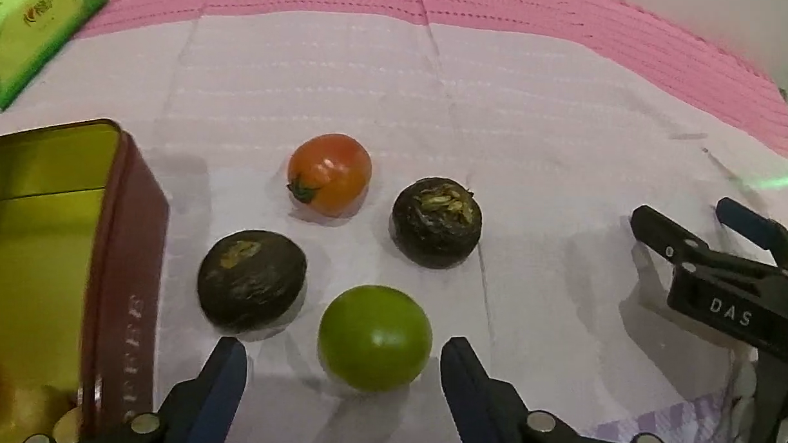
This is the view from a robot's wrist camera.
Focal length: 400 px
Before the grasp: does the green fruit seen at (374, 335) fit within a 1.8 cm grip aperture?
no

